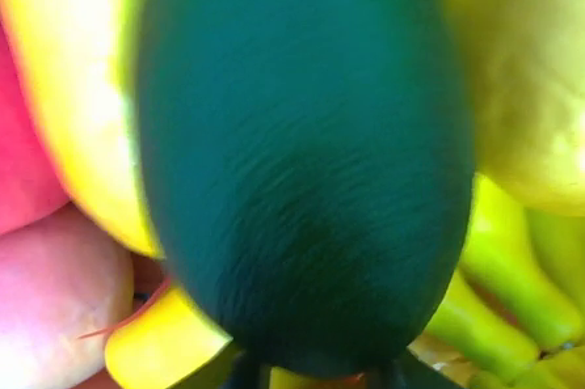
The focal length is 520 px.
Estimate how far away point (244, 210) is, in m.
0.08
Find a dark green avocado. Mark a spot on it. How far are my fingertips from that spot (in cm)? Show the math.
Where the fingertips would meet: at (317, 327), depth ≈ 14.9 cm
Dark green avocado: at (306, 125), depth ≈ 7.9 cm
Forward = object depth - fingertip depth = 7.9 - 14.9 = -7.0 cm
Right of the fingertips ≈ 0.0 cm
Down from the fingertips ≈ -4.0 cm
Total distance = sqrt(forward^2 + right^2 + down^2) = sqrt((-7.0)^2 + 0.0^2 + (-4.0)^2) = 8.1 cm
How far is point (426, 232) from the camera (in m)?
0.09
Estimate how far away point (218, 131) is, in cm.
7.9
